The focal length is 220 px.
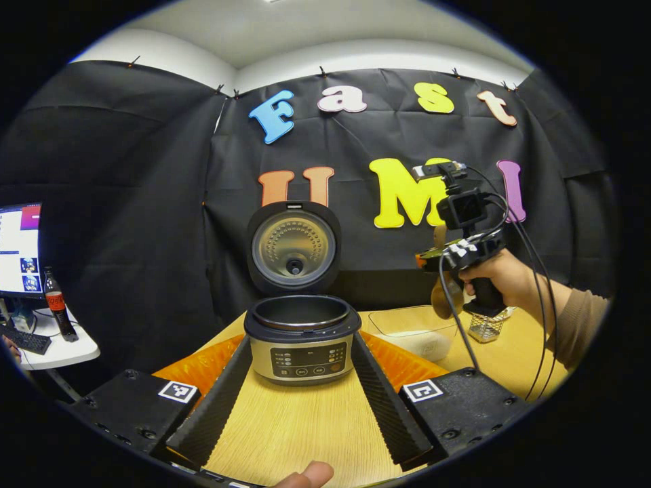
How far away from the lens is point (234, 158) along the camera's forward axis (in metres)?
0.848

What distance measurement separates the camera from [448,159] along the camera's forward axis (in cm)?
66.4

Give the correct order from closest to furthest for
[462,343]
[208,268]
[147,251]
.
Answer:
[462,343] < [147,251] < [208,268]

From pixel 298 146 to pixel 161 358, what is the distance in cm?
120.5

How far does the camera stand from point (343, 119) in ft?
2.476

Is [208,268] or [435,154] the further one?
[208,268]

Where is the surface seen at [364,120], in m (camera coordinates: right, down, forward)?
(0.172, -0.572, 0.735)

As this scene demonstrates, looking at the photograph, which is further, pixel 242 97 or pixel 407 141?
pixel 242 97

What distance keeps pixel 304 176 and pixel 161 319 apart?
891 millimetres

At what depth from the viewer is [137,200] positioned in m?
0.587

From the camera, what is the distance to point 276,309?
435mm

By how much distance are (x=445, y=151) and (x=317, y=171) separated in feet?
1.709

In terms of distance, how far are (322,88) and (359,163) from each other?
1.694ft

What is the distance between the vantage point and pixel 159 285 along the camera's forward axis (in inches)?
25.63

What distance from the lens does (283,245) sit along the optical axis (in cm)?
47.8

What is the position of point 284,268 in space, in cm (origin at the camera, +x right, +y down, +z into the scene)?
(-9.4, 6.4, 48.8)

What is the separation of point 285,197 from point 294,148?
0.253 meters

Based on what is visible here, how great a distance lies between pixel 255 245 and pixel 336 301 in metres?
0.223

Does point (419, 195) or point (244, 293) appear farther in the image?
point (244, 293)

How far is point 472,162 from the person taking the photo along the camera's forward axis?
637 millimetres

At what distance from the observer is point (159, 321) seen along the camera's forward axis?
627 millimetres

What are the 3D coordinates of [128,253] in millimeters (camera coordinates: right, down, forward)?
(-744, 41, 559)

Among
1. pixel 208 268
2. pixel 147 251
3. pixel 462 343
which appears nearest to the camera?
pixel 462 343
